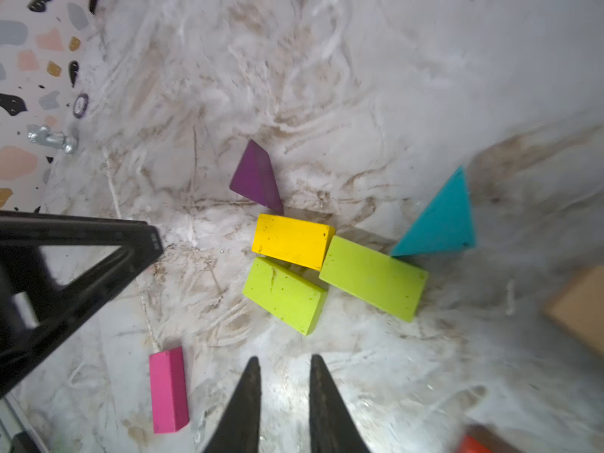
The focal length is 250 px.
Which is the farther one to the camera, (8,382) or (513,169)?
(513,169)

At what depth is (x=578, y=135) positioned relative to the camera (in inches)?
5.61

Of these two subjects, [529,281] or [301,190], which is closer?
[529,281]

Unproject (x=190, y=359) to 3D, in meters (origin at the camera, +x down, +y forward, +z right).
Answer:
(0.114, 0.227, -0.103)

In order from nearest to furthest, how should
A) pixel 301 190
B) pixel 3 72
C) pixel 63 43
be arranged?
1. pixel 301 190
2. pixel 3 72
3. pixel 63 43

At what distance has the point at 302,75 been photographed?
0.720 ft

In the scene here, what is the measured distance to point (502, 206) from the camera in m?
0.151

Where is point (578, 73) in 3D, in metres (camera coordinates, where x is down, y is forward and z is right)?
(-0.077, 0.146, 0.148)

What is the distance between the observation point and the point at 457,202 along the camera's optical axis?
0.440 ft

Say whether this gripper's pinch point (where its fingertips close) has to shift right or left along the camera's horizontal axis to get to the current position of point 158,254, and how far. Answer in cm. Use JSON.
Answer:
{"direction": "left", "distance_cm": 6.9}

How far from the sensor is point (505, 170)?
15.3 centimetres

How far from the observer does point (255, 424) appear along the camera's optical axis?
0.234 feet

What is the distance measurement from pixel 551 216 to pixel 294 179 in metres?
0.156

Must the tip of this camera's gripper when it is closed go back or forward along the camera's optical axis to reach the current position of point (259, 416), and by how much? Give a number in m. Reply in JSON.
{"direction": "back", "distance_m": 0.017}

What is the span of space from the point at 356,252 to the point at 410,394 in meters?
0.084

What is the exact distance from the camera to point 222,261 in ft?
0.745

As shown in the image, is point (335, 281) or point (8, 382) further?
point (335, 281)

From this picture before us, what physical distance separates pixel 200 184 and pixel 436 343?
232mm

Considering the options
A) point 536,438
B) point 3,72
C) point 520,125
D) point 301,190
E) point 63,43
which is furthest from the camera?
point 63,43

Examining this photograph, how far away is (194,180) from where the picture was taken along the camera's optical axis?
25.7 centimetres

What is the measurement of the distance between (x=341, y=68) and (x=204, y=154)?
151mm

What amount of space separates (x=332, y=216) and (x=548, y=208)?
118 millimetres

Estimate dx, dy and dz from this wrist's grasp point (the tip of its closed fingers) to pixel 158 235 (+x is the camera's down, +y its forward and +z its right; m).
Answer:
(-0.046, 0.031, -0.069)

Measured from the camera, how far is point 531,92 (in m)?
0.153

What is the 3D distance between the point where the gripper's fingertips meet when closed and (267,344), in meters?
0.110

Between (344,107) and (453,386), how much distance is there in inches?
7.25

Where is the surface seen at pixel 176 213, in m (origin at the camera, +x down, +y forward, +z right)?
(-0.014, 0.261, -0.134)
